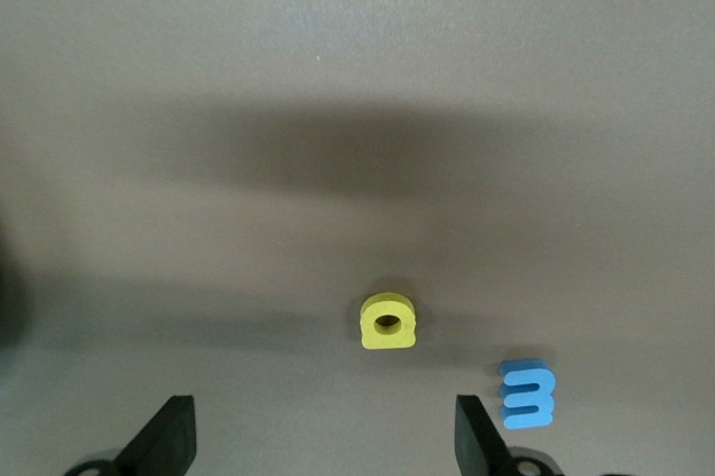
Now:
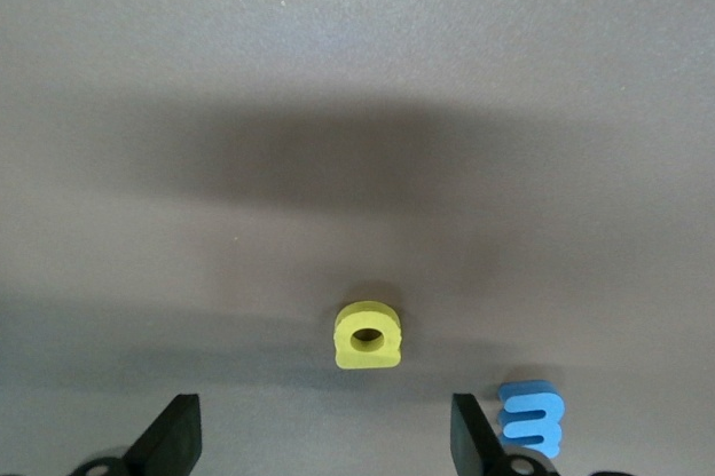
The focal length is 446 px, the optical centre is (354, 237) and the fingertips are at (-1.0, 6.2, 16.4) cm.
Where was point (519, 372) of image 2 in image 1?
[517, 351]
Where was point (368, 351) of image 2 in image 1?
[388, 334]
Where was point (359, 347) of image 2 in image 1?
[381, 331]
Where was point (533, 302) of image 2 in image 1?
[527, 291]
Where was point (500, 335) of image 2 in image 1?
[501, 320]
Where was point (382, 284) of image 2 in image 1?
[399, 277]
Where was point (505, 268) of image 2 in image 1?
[504, 262]
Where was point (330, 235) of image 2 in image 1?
[352, 228]
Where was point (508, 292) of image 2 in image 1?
[506, 282]
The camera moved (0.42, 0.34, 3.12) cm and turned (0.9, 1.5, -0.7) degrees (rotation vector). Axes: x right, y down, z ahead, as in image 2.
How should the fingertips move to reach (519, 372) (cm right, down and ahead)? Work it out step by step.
Same point in image 1: (517, 351)
Lens distortion: small
Corrected for the turn = (517, 351) rotated by (-0.9, -1.5, 0.7) degrees = (503, 359)
Parallax in x = 503 - 519 = -16 px
Pixels from centre = 503 - 354 = 149 px
Depth = (focal length * move right - pixels from centre * move ahead) / parallax = (446 * 0.42 - 149 * 3.12) / (-16) = (187.32 - 464.88) / (-16) = -277.56 / (-16) = 17.3 cm
Right of the camera = (x - centre x) * depth / focal length = (519 - 354) * 17.3 / 446 = 6.4 cm
Down from the camera = (y - centre y) * depth / focal length = (372 - 237) * 17.3 / 446 = 5.2 cm
Offset = (right, down, depth) - fingertips = (6.4, 5.2, 17.3) - (-1.0, 6.2, 16.4) = (7.4, -1.0, 0.9) cm
Between the fingers? no
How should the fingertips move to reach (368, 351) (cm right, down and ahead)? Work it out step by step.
Same point in image 1: (388, 334)
Lens distortion: small
Corrected for the turn = (388, 334) rotated by (-0.9, -1.5, 0.7) degrees = (375, 342)
Parallax in y = 342 - 351 = -9 px, too small to triangulate
Depth by eye ≈ 16.0 cm
Right of the camera = (x - centre x) * depth / focal length = (368 - 354) * 16.0 / 446 = 0.5 cm
Down from the camera = (y - centre y) * depth / focal length = (351 - 237) * 16.0 / 446 = 4.1 cm
Offset = (right, down, depth) - fingertips = (0.5, 4.1, 16.0) - (-1.0, 6.2, 16.4) = (1.5, -2.1, -0.4) cm
Between the fingers? no
